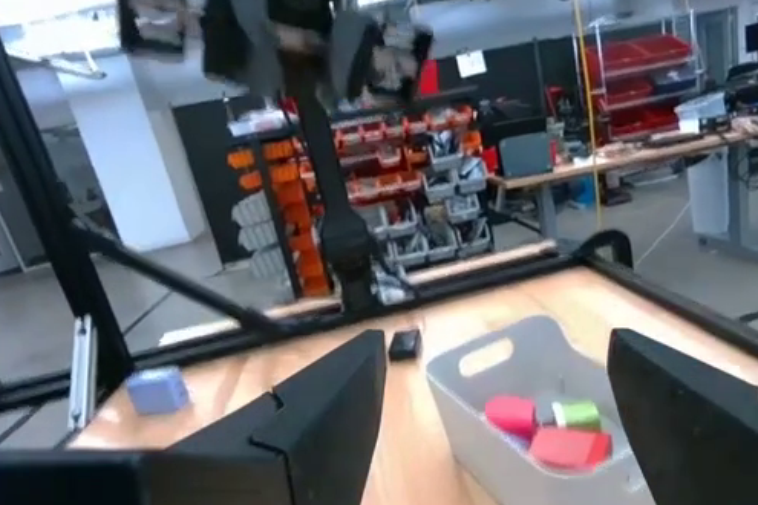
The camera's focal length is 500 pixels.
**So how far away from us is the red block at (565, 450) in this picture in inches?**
approx. 14.1 inches

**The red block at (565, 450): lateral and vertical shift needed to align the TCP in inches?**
2.9 inches to the right, then 7.7 inches down

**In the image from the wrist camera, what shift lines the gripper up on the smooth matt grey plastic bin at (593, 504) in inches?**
2.7 inches to the right, then 6.4 inches down

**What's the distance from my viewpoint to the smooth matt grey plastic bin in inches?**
approx. 10.7 inches

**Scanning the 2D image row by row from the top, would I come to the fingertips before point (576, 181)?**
no

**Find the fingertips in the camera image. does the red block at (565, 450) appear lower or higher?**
lower

